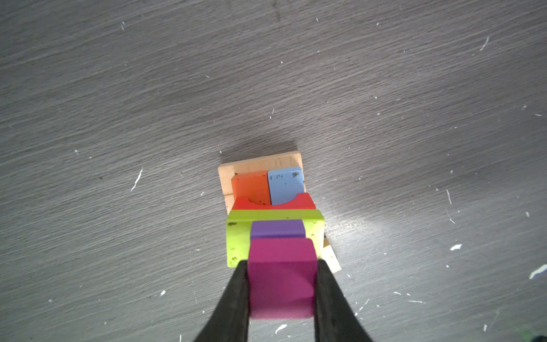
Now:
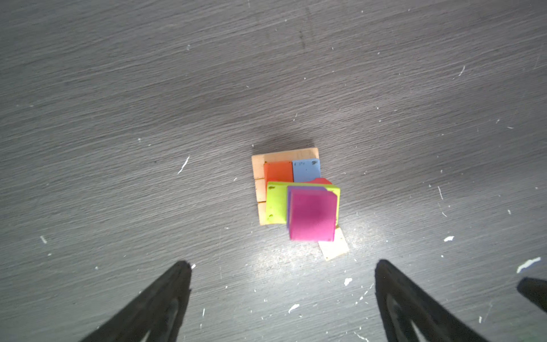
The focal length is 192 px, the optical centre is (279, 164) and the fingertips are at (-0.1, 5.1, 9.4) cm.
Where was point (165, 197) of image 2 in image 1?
[119, 219]
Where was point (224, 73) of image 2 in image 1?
[175, 59]
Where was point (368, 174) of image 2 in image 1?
[364, 179]
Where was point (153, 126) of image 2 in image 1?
[91, 134]
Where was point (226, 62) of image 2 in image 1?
[176, 45]
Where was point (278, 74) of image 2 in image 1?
[247, 58]
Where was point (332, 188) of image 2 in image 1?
[310, 219]
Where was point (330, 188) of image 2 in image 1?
[307, 220]
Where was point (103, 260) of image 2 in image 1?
[57, 292]
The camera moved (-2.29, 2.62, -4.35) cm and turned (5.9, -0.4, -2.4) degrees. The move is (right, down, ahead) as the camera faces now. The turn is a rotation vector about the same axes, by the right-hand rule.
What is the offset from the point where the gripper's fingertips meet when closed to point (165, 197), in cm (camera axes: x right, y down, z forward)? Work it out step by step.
In image 1: (119, 219)
Lens distortion: small
Corrected for the turn = (119, 219) rotated by (-5.9, 0.4, 2.4) degrees = (113, 234)
Shift in x = 113 − 165 = -52 px
Pixels from centre = 113 − 279 = -166 px
Depth = (focal length × move right − pixels from centre × move ahead) / shift = (192 × (-2.29) − (-166) × (-4.35)) / (-52) = (-439.68 − 722.1) / (-52) = -1161.78 / (-52) = 22.3 cm
Right of the camera = (x − centre x) × depth / focal length = (165 − 279) × 22.3 / 192 = -13.2 cm
Down from the camera = (y − centre y) × depth / focal length = (197 − 164) × 22.3 / 192 = 3.8 cm
Offset = (right, down, depth) − fingertips = (-13.2, 3.8, 22.3) − (-0.1, 5.1, 9.4) = (-13.1, -1.3, 12.9) cm
Between the fingers? no
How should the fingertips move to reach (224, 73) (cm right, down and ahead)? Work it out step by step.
In image 1: (175, 59)
Lens distortion: small
Corrected for the turn = (175, 59) rotated by (-5.9, 0.4, 2.4) degrees = (186, 80)
Shift in x = 186 − 224 = -38 px
Pixels from centre = 186 − 279 = -93 px
Depth = (focal length × move right − pixels from centre × move ahead) / shift = (192 × (-2.29) − (-93) × (-4.35)) / (-38) = (-439.68 − 404.55) / (-38) = -844.23 / (-38) = 22.2 cm
Right of the camera ≈ -6.4 cm
Down from the camera ≈ -9.9 cm
Offset = (right, down, depth) − fingertips = (-6.4, -9.9, 22.2) − (-0.1, 5.1, 9.4) = (-6.3, -15.0, 12.8) cm
Between the fingers? no
